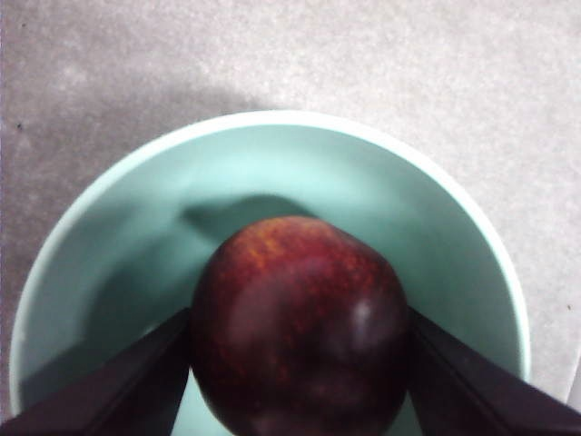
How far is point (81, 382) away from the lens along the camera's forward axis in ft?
0.270

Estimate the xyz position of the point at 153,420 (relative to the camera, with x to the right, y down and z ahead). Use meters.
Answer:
(-0.033, 0.046, 0.095)

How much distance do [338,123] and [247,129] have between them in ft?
0.070

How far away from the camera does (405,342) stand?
0.331ft

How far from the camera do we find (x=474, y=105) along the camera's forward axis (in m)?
0.158

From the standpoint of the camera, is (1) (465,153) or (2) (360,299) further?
(1) (465,153)

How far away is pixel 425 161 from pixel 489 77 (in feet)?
0.276

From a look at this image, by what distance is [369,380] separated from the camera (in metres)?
0.091

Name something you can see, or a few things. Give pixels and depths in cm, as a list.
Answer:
- plum [299,291]: 9.3 cm
- teal bowl [273,119]: 9.5 cm

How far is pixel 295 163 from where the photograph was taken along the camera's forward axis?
121 millimetres

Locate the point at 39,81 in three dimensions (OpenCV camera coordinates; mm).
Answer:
(-89, -48, 143)

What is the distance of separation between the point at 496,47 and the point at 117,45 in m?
0.140

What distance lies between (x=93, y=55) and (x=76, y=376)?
106 millimetres

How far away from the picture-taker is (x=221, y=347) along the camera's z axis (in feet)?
0.307

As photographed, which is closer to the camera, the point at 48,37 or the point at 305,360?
the point at 305,360

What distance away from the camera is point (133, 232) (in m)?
0.118

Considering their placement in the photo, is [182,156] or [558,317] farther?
[558,317]

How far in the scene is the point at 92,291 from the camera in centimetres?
11.3
